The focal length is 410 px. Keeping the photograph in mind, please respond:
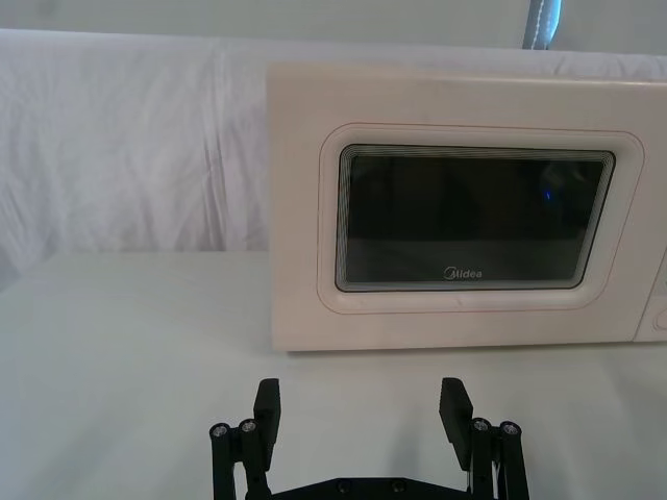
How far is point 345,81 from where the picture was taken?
28.7 cm

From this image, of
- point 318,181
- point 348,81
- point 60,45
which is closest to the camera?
point 348,81

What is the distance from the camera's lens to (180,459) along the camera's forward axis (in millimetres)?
290

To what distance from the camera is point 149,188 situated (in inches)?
25.53

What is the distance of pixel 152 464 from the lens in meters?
0.285

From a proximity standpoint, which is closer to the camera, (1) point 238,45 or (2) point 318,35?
(1) point 238,45

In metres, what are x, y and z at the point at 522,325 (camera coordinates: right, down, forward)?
(0.176, 0.071, 0.390)

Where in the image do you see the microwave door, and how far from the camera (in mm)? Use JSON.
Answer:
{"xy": [474, 219], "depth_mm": 348}

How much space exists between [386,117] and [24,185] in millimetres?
610

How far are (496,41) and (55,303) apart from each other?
3.023 ft

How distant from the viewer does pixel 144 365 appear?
382mm

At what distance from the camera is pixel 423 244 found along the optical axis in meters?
0.352

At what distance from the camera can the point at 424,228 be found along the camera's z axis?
1.136ft

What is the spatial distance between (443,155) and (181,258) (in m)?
0.430

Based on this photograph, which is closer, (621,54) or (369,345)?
(369,345)

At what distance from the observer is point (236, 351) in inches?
15.94

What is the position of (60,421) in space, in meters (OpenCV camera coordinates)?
(-0.214, 0.133, 0.318)

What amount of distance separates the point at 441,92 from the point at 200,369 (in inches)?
12.28
